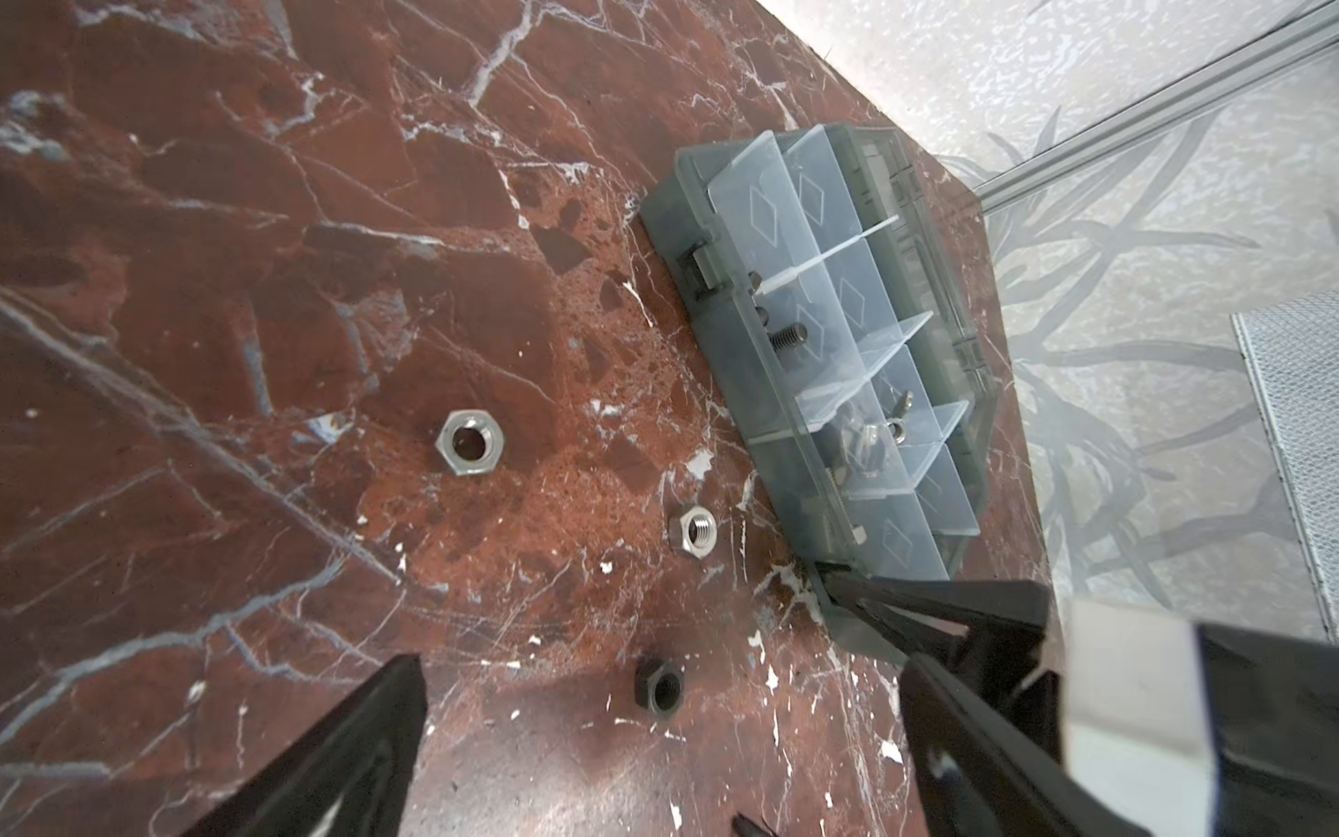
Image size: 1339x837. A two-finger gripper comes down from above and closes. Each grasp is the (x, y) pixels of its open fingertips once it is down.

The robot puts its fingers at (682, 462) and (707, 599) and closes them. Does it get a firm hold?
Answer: Yes

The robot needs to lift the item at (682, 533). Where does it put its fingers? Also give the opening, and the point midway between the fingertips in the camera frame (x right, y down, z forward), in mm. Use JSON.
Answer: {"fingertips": [[687, 487], [688, 578]], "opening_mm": 44, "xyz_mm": [11, 57, 250]}

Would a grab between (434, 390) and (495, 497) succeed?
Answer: Yes

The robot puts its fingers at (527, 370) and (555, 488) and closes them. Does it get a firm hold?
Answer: No

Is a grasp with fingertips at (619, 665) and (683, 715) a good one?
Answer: Yes

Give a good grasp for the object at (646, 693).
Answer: [[637, 739], [669, 635]]

